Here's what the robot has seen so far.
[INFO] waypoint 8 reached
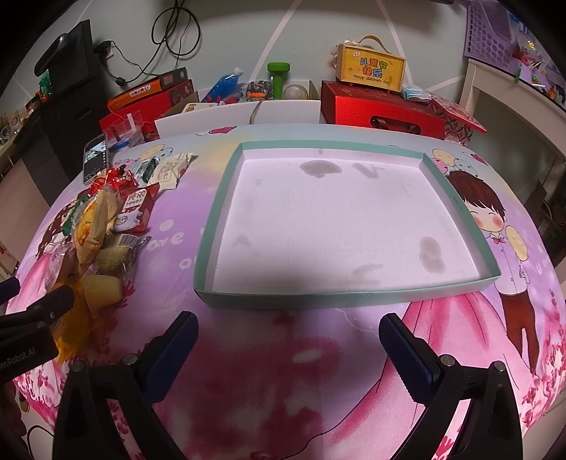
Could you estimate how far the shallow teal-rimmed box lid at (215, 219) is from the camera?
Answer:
8.3 in
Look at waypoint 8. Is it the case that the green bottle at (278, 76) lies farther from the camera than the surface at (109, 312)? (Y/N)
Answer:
Y
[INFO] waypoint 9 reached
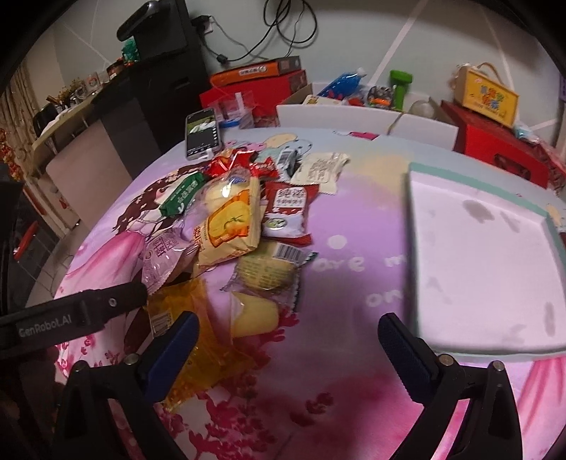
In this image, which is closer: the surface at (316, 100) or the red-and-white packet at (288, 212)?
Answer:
The red-and-white packet at (288, 212)
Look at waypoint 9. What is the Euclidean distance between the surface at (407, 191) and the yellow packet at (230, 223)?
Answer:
8.8 in
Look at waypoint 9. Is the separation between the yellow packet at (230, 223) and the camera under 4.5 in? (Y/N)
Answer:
N
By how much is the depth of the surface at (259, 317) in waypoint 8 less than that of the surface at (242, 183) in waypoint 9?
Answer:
2.1 in
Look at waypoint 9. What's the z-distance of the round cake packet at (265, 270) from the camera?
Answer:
7.2 in
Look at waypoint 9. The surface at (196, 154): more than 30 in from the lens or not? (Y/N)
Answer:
N
